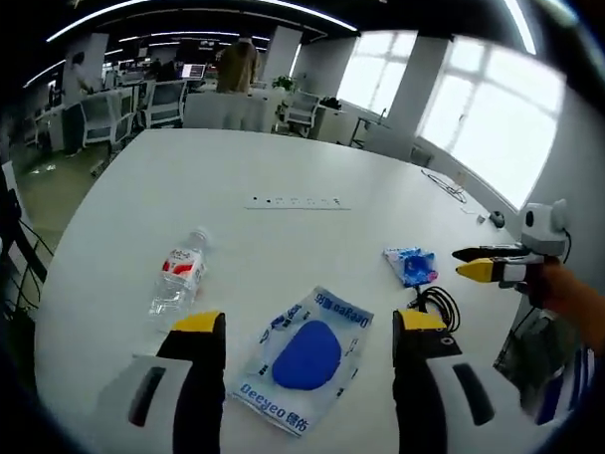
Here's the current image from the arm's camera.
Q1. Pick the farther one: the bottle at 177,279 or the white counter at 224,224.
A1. white counter

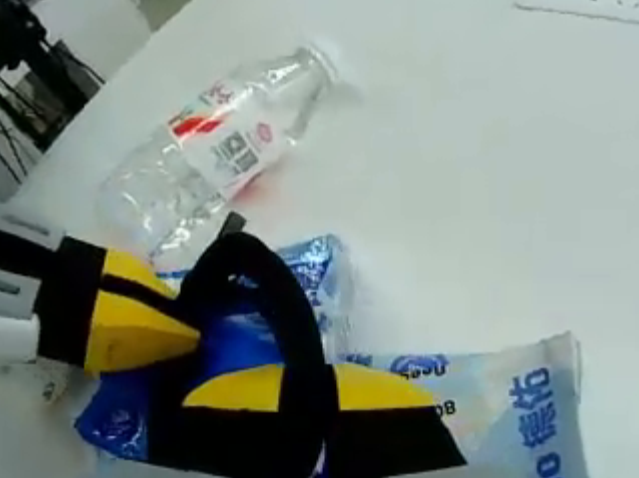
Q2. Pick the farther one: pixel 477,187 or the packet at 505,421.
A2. pixel 477,187

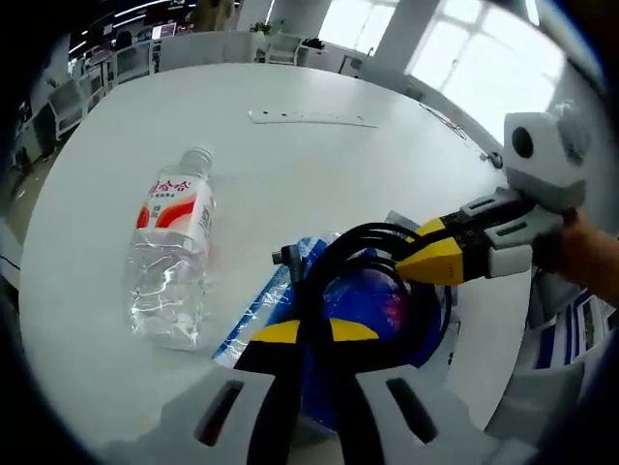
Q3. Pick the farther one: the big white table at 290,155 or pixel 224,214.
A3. big white table at 290,155

